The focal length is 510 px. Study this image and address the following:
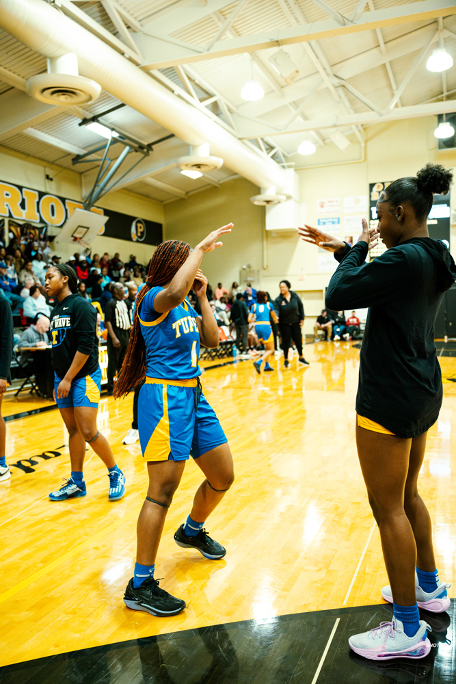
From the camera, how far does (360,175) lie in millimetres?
20156

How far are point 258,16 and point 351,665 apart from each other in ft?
41.2

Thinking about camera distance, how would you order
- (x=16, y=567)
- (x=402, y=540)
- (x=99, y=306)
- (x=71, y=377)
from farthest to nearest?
(x=99, y=306)
(x=71, y=377)
(x=16, y=567)
(x=402, y=540)

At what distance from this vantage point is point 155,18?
9594mm

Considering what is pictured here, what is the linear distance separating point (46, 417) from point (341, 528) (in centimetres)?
495

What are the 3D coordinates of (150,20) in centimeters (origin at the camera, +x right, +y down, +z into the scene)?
(-146, -604, 965)

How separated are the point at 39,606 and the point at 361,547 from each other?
174 cm

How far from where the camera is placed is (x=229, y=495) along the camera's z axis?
12.6 ft

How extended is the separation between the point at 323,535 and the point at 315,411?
371 cm

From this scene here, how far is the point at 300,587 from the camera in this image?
2535 mm

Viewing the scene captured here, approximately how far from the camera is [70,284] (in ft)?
12.4

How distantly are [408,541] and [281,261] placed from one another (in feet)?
65.3

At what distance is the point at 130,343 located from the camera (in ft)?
8.70

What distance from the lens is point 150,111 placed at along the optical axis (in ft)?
35.0

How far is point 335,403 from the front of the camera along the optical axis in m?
7.23

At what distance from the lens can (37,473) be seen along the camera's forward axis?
4504mm

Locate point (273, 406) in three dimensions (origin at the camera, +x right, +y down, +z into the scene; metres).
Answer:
(0.63, 0.90, 7.15)

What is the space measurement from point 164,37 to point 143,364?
8944 millimetres

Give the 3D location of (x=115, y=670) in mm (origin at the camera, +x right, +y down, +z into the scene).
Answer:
(-428, 1253, 1961)

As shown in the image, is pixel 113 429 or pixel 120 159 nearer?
pixel 113 429

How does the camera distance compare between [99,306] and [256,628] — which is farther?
[99,306]

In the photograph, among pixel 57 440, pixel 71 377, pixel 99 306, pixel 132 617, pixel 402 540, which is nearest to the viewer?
pixel 402 540
